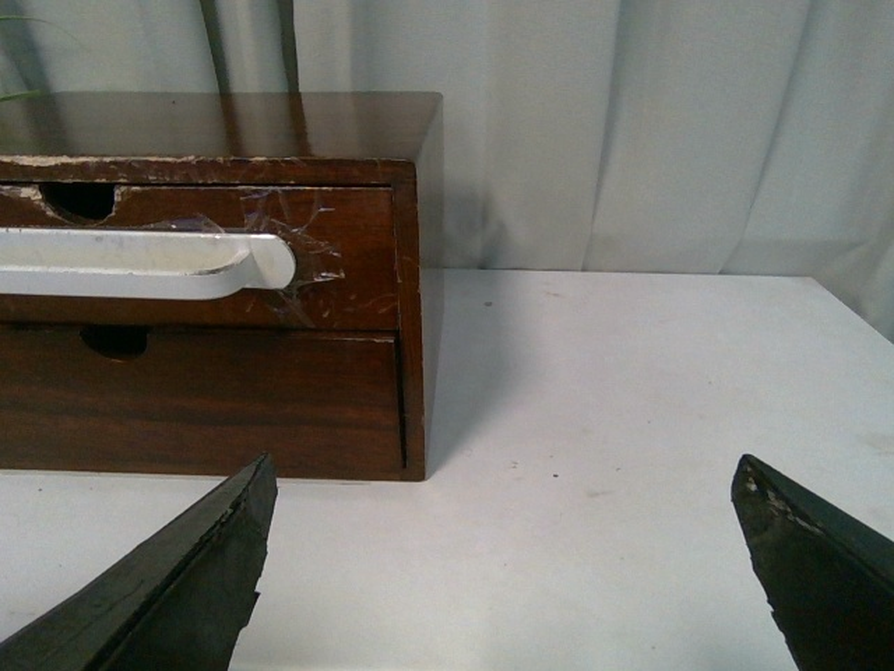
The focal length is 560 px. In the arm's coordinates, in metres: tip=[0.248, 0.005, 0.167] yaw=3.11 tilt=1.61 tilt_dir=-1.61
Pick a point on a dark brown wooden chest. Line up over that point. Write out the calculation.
Dark brown wooden chest: at (312, 373)
Going straight down, the gripper lands: below the picture
Gap right in the picture ≈ -0.088 m
Gap up in the picture ≈ 0.196 m
Picture right, in the arm's axes = (cos(yaw), sin(yaw)) = (cos(3.11), sin(3.11)) = (-1.000, 0.032)
Picture up, in the arm's axes = (-sin(yaw), cos(yaw)) = (-0.032, -1.000)
Move = gap right × picture right + gap up × picture up = -0.088 × (-1.000, 0.032) + 0.196 × (-0.032, -1.000) = (0.082, -0.199) m
Goal = tip + move = (0.248, 0.005) + (0.082, -0.199) = (0.330, -0.194) m
Length of the move = √(0.082² + (-0.199)²) = 0.215 m
Already lined up (within 0.02 m)? 0.215 ≥ 0.02, so no
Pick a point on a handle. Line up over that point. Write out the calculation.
Handle: at (45, 262)
Going straight down, the gripper lands: below the picture
Gap right in the picture ≈ -0.218 m
Gap up in the picture ≈ 0.194 m
Picture right, in the arm's axes = (cos(yaw), sin(yaw)) = (cos(3.11), sin(3.11)) = (-1.000, 0.032)
Picture up, in the arm's axes = (-sin(yaw), cos(yaw)) = (-0.032, -1.000)
Move = gap right × picture right + gap up × picture up = -0.218 × (-1.000, 0.032) + 0.194 × (-0.032, -1.000) = (0.212, -0.201) m
Goal = tip + move = (0.248, 0.005) + (0.212, -0.201) = (0.460, -0.196) m
Length of the move = √(0.212² + (-0.201)²) = 0.292 m
Already lined up (within 0.02 m)? 0.292 ≥ 0.02, so no
